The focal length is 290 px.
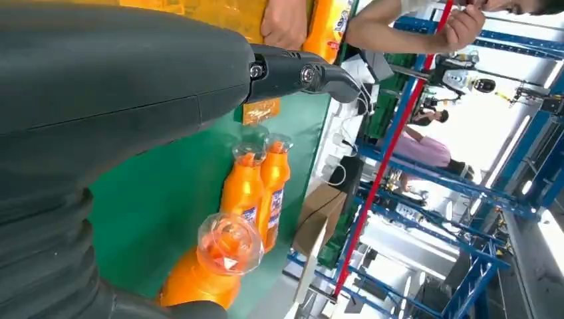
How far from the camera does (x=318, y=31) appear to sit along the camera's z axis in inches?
22.18

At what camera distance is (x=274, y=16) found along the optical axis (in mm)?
451

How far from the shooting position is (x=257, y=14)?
449 mm

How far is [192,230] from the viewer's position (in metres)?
0.524

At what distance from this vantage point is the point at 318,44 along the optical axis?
57.6 cm

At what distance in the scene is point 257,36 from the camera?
47.5 cm
